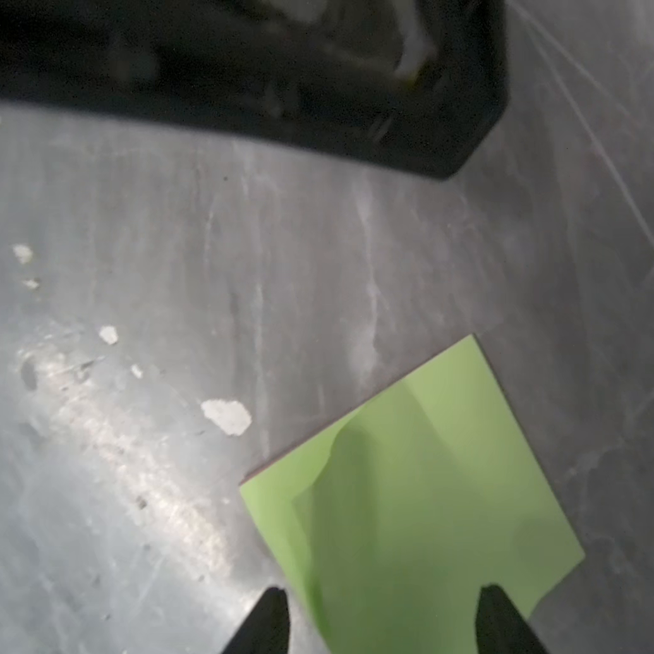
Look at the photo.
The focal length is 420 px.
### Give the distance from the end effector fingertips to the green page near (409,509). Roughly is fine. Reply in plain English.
Estimated at 34 millimeters.

